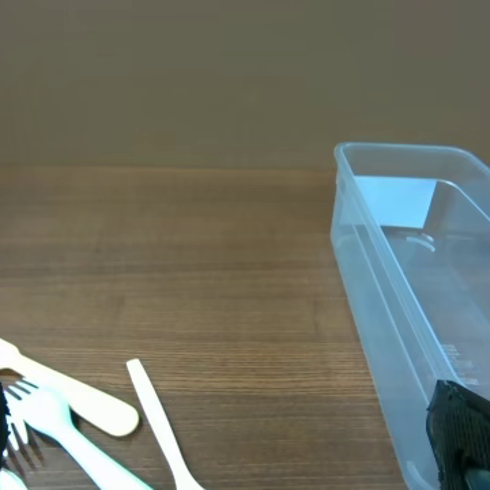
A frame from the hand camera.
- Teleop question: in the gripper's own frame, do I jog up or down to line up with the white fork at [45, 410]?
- Down
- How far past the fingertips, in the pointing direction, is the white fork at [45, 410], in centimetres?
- ~12.5 cm
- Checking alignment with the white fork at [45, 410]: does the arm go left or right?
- Left
